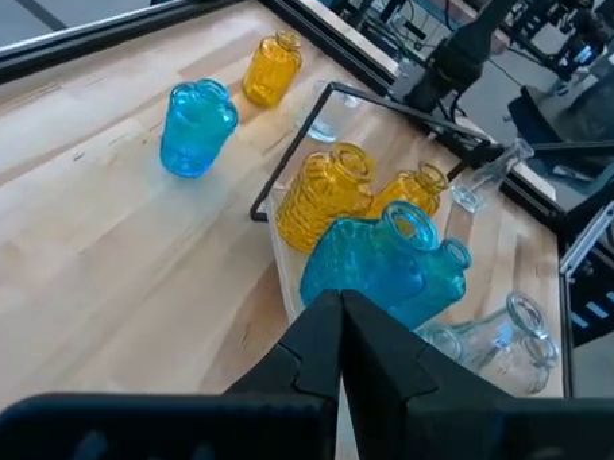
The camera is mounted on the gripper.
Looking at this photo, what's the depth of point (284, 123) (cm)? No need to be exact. 62 cm
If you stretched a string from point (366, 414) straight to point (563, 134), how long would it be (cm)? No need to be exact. 264 cm
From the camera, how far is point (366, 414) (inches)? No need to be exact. 3 in
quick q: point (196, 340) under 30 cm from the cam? Nope
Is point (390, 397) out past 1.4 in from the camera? Yep
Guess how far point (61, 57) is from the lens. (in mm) 480 mm
